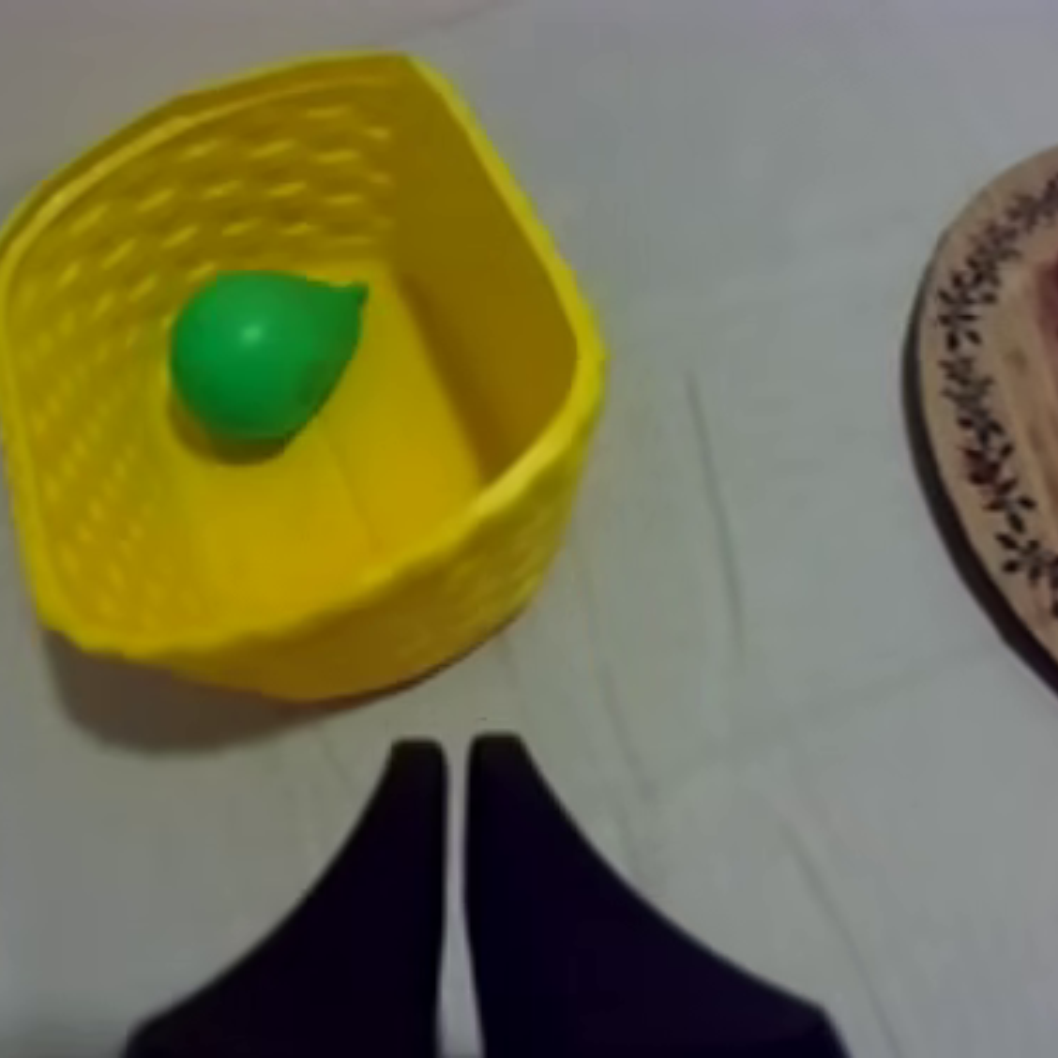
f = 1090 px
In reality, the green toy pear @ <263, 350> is 7.2cm wide.
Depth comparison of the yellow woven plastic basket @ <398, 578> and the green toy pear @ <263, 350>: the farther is the green toy pear.
